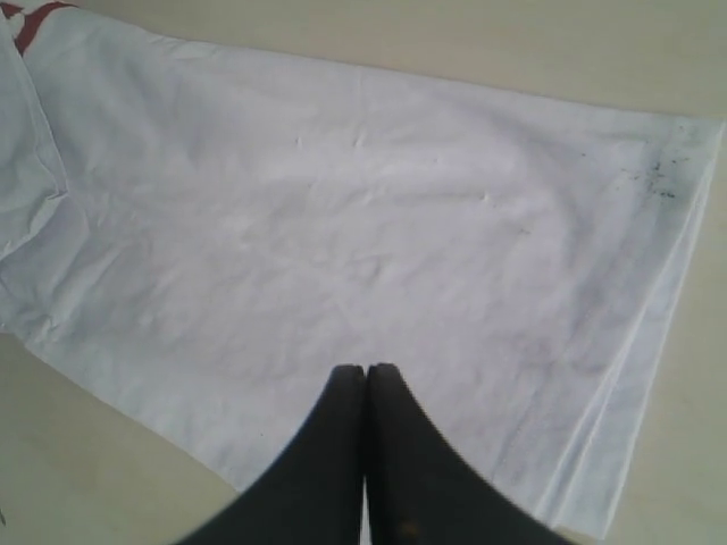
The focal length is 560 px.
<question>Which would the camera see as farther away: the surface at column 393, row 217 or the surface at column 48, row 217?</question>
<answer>The surface at column 48, row 217</answer>
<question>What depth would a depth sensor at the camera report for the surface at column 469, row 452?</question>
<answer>259 millimetres</answer>
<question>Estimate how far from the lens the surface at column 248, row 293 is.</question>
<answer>318 millimetres</answer>
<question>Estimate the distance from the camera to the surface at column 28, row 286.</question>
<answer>368 millimetres</answer>
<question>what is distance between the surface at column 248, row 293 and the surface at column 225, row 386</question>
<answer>52 millimetres</answer>
